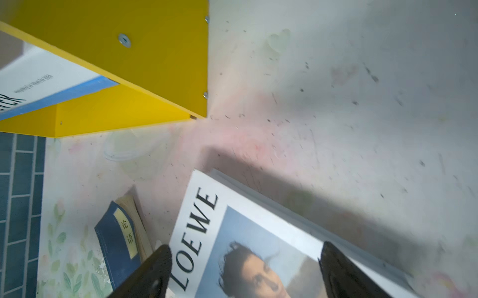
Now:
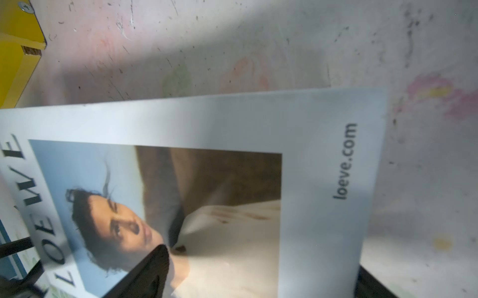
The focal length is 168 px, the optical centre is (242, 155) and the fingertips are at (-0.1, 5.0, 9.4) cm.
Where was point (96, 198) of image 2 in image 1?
[255, 258]
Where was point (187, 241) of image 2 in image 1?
out of view
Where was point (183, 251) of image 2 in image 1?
out of view
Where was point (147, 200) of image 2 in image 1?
[295, 280]
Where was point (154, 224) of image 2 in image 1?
[291, 293]
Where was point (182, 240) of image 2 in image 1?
out of view
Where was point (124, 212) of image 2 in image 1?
[273, 276]
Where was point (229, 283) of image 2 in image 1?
out of view
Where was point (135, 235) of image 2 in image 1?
[272, 291]
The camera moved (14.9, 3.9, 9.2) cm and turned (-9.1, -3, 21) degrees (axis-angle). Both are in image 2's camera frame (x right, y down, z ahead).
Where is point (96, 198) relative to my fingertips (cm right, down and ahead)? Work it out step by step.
Same point in image 1: (255, 258)
Lens distortion: small
Without the rotation = (255, 258) rotated by (9.1, 3, -21) degrees = (292, 214)
Shift in x = 292 - 96 = 196 px
Pixels from centre = 292 - 242 = 50 px
Depth = (focal length * move right - pixels from centre * move ahead) / shift = (168 * 14.9 - 50 * 9.2) / 196 = (2503.2 - 460) / 196 = 2043.2 / 196 = 10.4 cm
Right of the camera ≈ -9.1 cm
Down from the camera ≈ 2.5 cm
Offset = (right, down, depth) - fingertips = (-9.1, 2.5, 10.4) - (-0.1, 5.0, 9.4) = (-9.0, -2.5, 1.0) cm
Would closing now pinch that exact spot? no
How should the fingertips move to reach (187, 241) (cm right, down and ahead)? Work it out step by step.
Same point in image 1: out of view, so can't triangulate
Depth by eye ≈ 8.6 cm
Right of the camera ≈ -2.8 cm
Down from the camera ≈ 4.1 cm
Offset = (right, down, depth) - fingertips = (-2.8, 4.1, 8.6) - (-0.1, 5.0, 9.4) = (-2.7, -0.9, -0.8) cm
Would closing now pinch that exact spot? maybe
